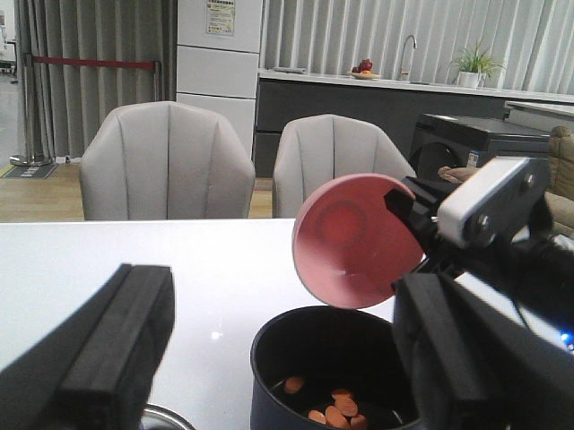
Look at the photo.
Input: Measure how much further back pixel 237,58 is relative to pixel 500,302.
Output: 231.0 cm.
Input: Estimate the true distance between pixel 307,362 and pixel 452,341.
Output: 43.7 cm.
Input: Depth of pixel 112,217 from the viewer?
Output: 122.7 cm.
